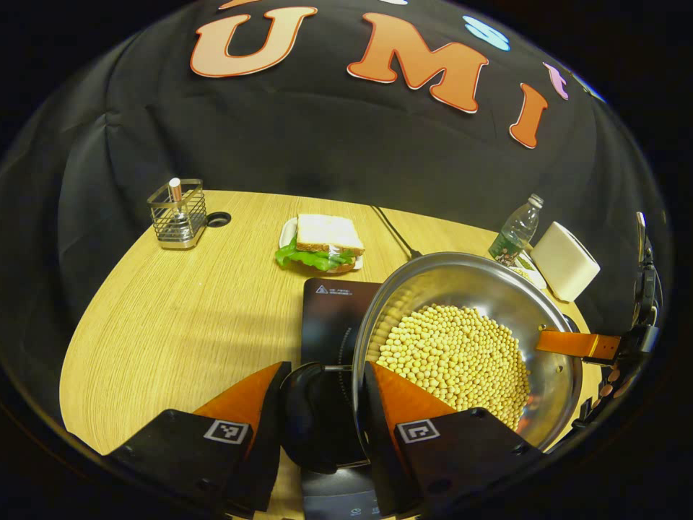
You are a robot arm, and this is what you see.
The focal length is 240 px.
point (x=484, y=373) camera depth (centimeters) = 17
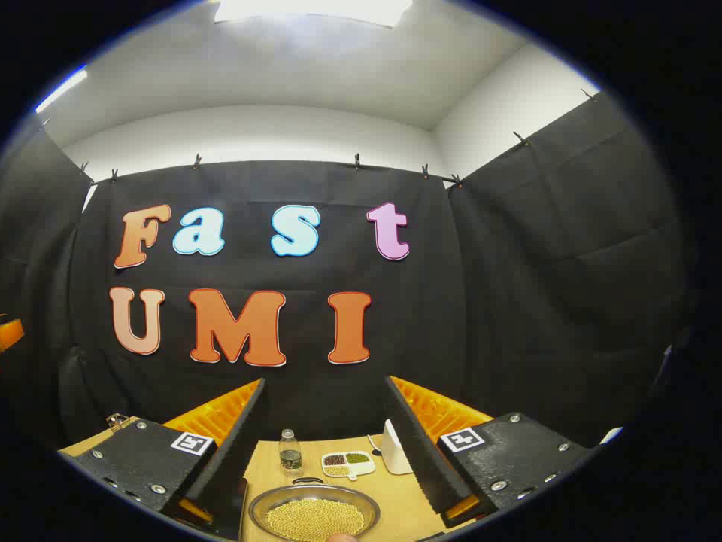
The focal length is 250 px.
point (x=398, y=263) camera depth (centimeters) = 102
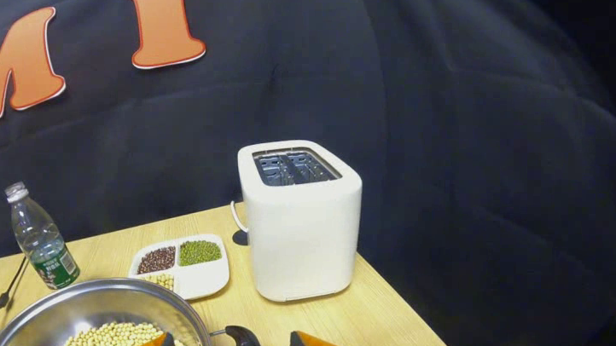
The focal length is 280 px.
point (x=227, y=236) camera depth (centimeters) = 45
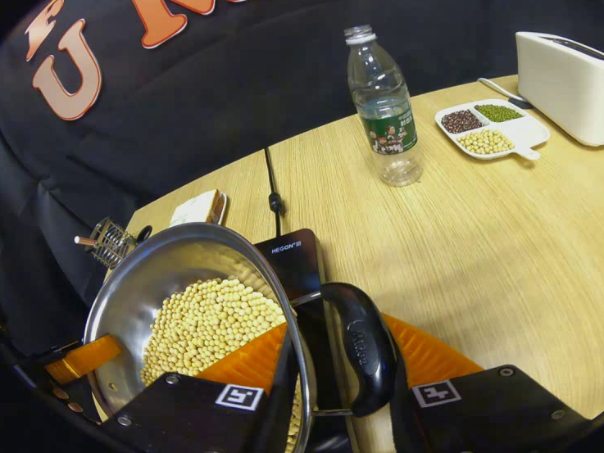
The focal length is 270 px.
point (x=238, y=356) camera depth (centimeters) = 10
